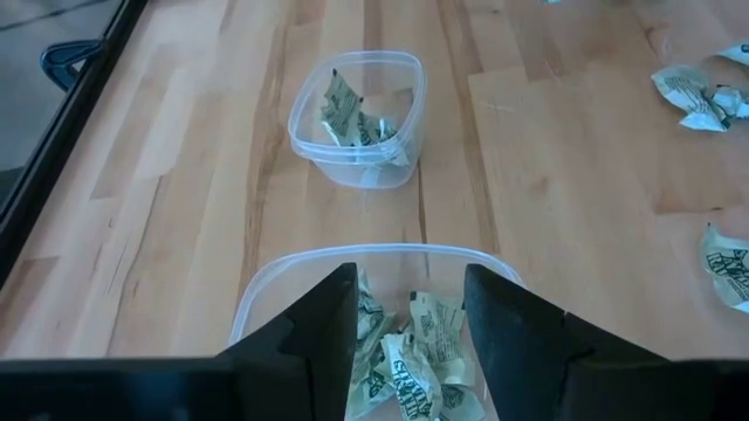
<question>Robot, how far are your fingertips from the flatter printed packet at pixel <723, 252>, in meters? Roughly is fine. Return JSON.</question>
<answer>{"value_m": 0.18}</answer>
